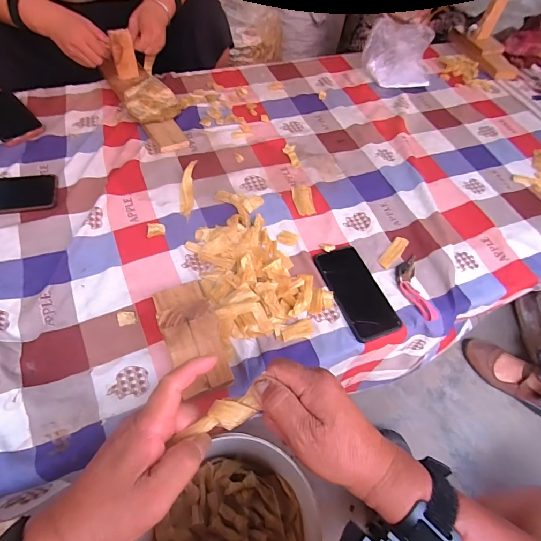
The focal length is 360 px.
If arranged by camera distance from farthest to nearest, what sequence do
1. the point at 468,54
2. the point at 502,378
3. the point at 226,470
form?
the point at 468,54
the point at 502,378
the point at 226,470

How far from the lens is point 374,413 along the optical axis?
2.687 ft

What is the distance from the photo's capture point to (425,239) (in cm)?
63.2

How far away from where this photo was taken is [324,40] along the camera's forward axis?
4.566 feet

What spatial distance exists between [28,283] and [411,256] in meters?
0.612

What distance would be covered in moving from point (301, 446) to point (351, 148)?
25.54 inches

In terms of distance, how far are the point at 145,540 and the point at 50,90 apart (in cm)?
87.9

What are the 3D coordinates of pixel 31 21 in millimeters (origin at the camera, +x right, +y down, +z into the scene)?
(-468, -489, 704)

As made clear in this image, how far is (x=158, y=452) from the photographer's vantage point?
269mm

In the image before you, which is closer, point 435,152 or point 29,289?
point 29,289

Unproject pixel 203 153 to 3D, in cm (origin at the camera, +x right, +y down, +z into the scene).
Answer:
(-13.4, -23.2, 71.6)

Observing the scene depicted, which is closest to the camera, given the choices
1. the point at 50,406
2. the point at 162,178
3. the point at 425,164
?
the point at 50,406

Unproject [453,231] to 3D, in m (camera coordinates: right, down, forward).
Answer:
(0.333, -0.072, 0.653)

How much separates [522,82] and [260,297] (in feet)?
3.138

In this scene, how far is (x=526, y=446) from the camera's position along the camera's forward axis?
0.824m

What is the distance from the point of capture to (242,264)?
1.818 ft

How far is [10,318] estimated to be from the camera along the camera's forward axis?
1.652ft

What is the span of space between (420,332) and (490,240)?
24.0 cm

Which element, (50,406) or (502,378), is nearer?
(50,406)

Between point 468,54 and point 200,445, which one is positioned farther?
point 468,54

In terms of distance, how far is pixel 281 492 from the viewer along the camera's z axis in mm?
603

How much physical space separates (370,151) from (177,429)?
66.4 cm

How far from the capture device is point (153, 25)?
2.507 ft
